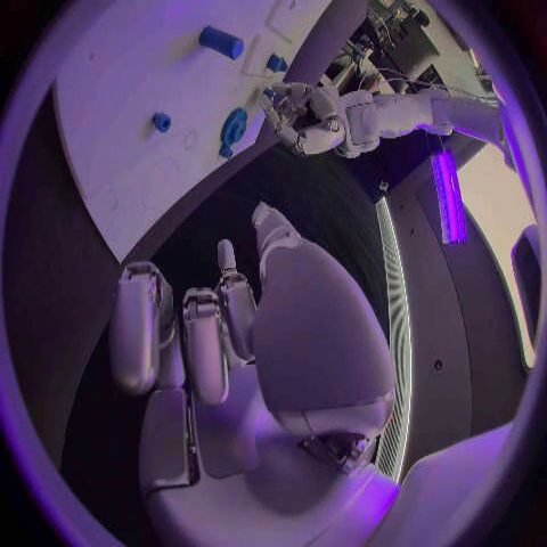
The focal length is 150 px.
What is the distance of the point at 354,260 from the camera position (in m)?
1.40

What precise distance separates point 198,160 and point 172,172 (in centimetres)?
5.5

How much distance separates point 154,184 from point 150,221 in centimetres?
5.4

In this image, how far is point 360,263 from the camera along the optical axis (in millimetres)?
1454

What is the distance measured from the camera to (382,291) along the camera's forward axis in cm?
163.7

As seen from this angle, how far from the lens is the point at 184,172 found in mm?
192

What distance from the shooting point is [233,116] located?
194 millimetres

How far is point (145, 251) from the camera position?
0.737 ft

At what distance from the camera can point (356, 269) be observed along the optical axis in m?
1.36

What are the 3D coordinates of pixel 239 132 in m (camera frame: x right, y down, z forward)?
(-0.053, -0.202, 0.229)

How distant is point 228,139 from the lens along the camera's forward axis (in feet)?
0.73

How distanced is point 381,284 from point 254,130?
204.1cm

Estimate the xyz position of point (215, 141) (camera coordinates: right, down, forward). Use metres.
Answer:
(-0.090, -0.178, 0.214)

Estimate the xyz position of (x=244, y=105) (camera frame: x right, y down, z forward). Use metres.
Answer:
(-0.044, -0.234, 0.204)

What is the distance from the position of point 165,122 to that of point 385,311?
2176mm

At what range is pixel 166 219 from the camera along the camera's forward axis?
0.25 meters
